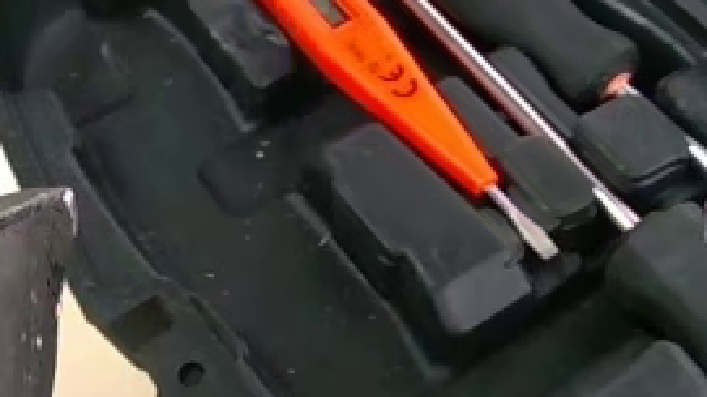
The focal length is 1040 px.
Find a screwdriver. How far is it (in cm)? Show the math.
Location: (316, 3)
Edge pixels: (358, 101), (412, 55)
Size in the image = √((412 - 358)² + (101 - 55)²) = 71 px
True size ≈ 1.6 cm
Depth = focal length · true size / size in the image = 1040 · 1.6 / 71 = 23.4 cm
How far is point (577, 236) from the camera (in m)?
0.205
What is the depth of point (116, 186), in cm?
23.2
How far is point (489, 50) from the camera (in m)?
0.239
